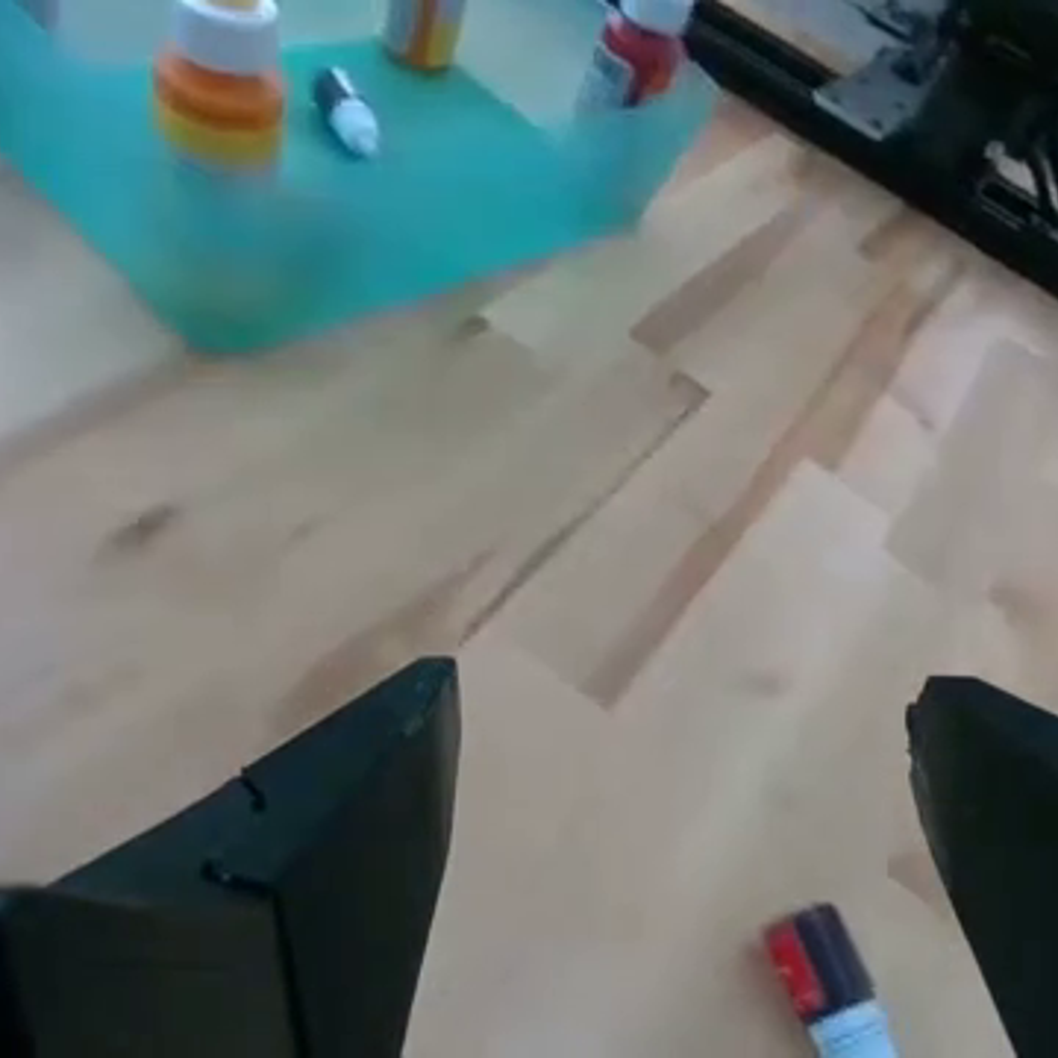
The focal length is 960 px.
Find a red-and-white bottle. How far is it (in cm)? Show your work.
Pixel: (827, 985)
Endpoints: (795, 1008), (869, 972)
Size in the image = sqrt((869 - 795)^2 + (1008 - 972)^2) = 82 px
Real size ≈ 2.0 cm
Distance from the camera = focal length * real size / size in the image = 960 * 2.0 / 82 = 23.4 cm
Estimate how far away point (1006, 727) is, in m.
0.088
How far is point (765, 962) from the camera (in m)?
0.240
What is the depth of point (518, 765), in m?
0.250
